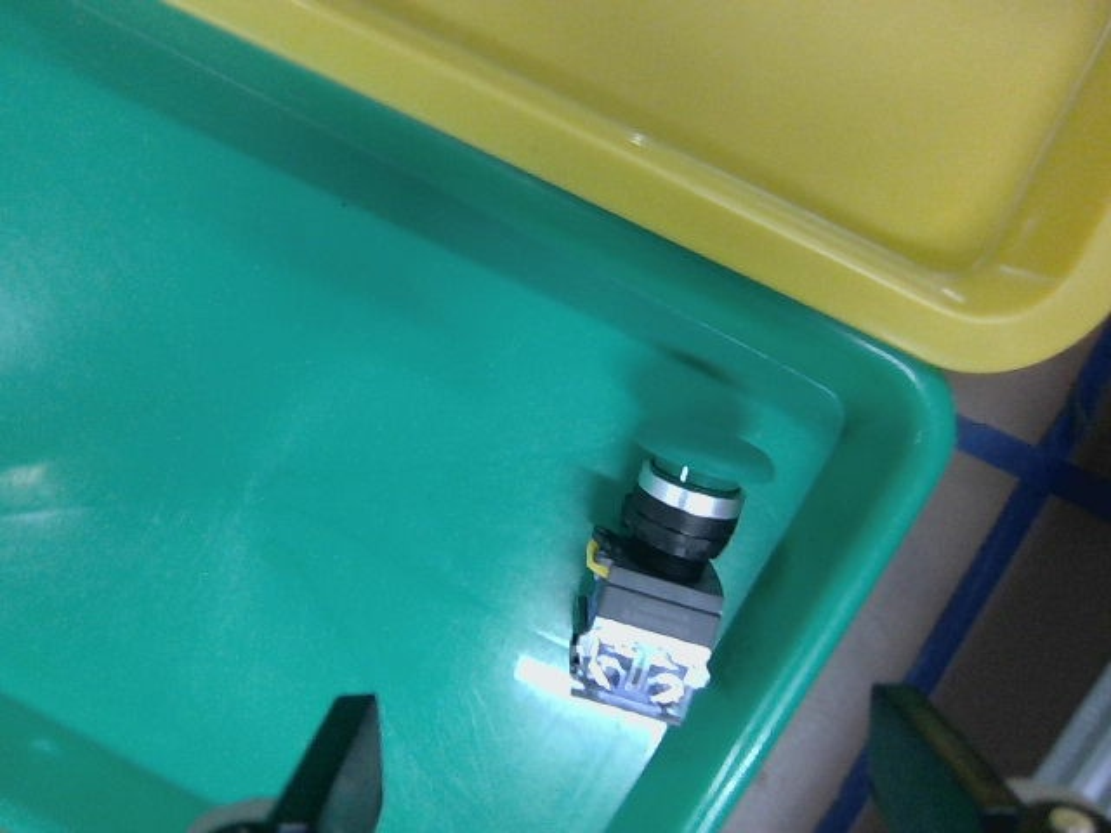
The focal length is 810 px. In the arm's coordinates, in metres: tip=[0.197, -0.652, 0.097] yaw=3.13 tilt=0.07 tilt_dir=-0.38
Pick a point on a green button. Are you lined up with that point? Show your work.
Green button: pixel (670, 582)
Where the gripper would land: (618, 615)
Offset right in the picture ≈ 0.014 m
Offset up in the picture ≈ 0.008 m
Picture right, in the arm's axes = (cos(yaw), sin(yaw)) = (cos(3.13), sin(3.13)) = (-1.000, 0.012)
Picture up, in the arm's axes = (-sin(yaw), cos(yaw)) = (-0.012, -1.000)
Move = offset right × picture right + offset up × picture up = 0.014 × (-1.000, 0.012) + 0.008 × (-0.012, -1.000) = (-0.014, -0.008) m
Goal = tip + move = (0.197, -0.652) + (-0.014, -0.008) = (0.183, -0.660) m
Distance to move = √((-0.014)² + (-0.008)²) = 0.016 m
Lined up (within 0.02 m)? 0.016 < 0.02, so yes
